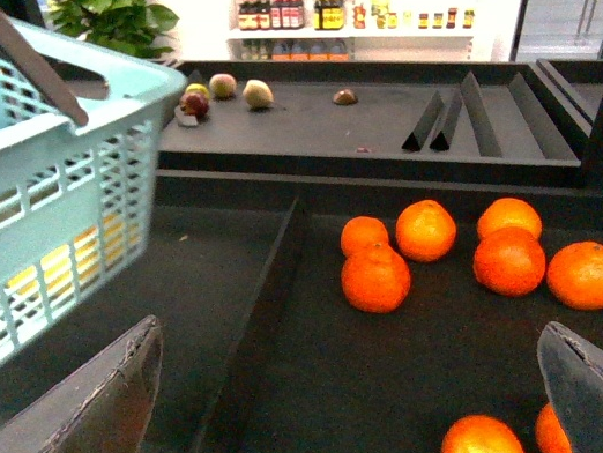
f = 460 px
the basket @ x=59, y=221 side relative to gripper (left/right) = left
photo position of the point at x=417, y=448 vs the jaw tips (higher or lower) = lower
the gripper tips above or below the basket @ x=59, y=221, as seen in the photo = below
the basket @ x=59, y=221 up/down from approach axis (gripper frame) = down: 8.9 cm
